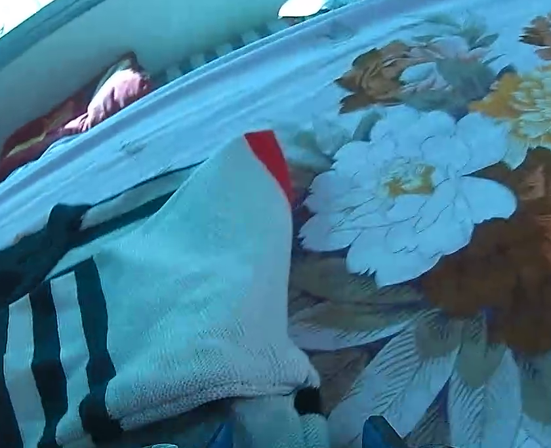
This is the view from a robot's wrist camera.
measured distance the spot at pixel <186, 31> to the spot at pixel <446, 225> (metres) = 1.78
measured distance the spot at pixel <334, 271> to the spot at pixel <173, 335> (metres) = 0.08
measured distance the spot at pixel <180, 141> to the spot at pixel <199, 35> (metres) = 1.55
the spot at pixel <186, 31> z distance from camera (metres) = 1.78
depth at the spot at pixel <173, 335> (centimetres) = 20
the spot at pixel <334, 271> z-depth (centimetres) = 23
